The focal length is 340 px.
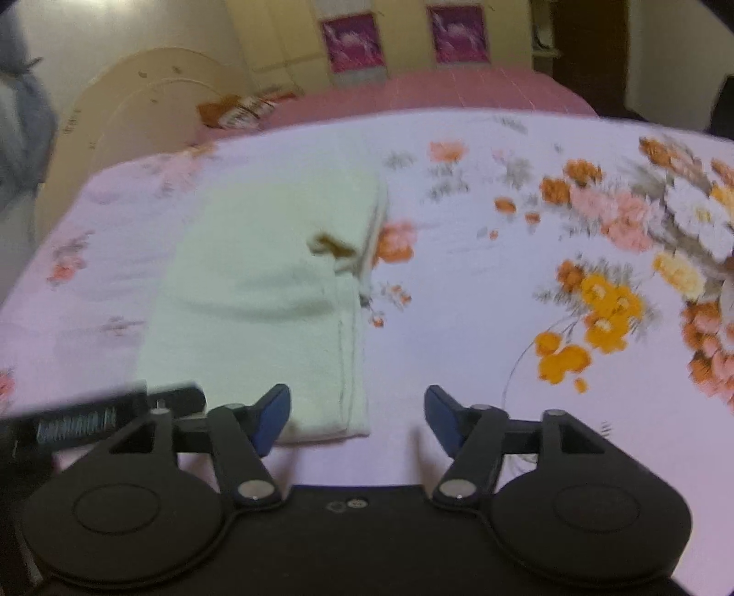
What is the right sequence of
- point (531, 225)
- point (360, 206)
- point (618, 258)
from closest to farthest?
point (618, 258)
point (531, 225)
point (360, 206)

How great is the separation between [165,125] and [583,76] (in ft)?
10.81

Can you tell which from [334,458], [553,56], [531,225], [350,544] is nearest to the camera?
[350,544]

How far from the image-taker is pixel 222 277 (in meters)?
0.31

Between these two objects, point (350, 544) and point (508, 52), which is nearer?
point (350, 544)

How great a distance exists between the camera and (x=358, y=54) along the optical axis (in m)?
1.93

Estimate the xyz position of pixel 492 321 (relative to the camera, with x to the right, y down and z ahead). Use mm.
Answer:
(90, 6, 222)

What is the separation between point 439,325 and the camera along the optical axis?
0.760 ft

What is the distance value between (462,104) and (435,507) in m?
1.50

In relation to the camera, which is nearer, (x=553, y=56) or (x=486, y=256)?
(x=486, y=256)

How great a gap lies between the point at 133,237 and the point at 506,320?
1.612 feet

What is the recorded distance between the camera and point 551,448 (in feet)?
0.22

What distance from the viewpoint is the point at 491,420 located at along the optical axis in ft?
0.29

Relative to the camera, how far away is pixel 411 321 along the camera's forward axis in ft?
0.79

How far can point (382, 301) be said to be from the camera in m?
0.26

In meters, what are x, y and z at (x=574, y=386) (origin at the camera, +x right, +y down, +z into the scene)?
(0.133, 0.046, 0.179)

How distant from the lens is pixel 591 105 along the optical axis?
86.43 inches

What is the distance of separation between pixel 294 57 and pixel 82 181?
6.077 ft

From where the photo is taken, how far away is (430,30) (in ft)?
5.69

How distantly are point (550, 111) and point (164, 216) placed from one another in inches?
55.75

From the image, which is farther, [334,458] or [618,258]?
[618,258]

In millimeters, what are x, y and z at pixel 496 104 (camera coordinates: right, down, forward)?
(567, -870, 1147)

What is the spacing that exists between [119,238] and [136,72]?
131.0cm
